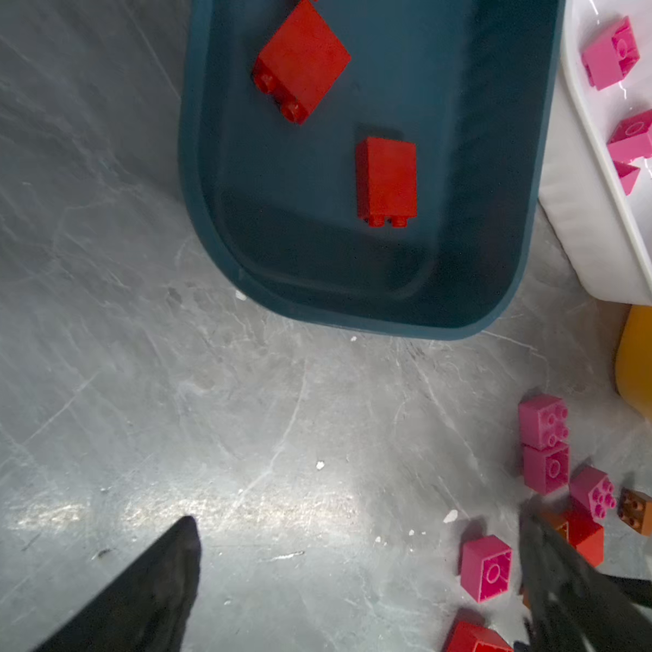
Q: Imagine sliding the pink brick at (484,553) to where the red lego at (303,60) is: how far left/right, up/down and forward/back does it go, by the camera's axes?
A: 11.5cm to the left, then 27.4cm up, then 8.8cm back.
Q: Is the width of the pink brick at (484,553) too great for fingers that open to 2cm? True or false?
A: True.
